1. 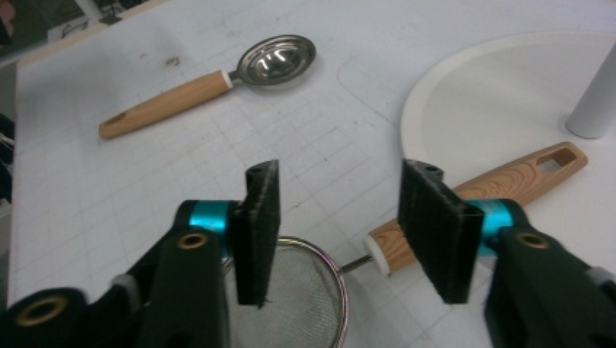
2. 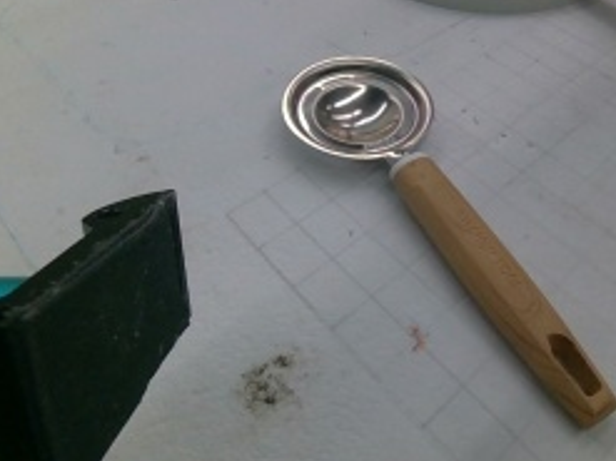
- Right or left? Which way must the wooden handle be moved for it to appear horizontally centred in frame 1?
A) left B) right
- B
